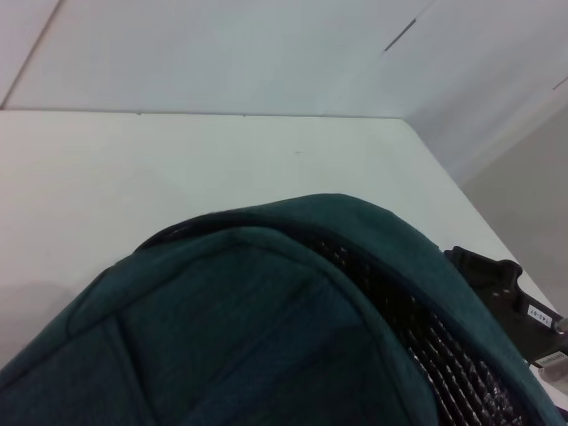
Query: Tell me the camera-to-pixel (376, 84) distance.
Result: 27.7 in
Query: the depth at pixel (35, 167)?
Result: 15.0 in
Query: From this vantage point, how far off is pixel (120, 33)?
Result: 15.3 in
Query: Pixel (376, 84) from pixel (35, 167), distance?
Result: 17.0 in
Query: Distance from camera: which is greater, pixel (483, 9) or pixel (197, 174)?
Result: pixel (483, 9)
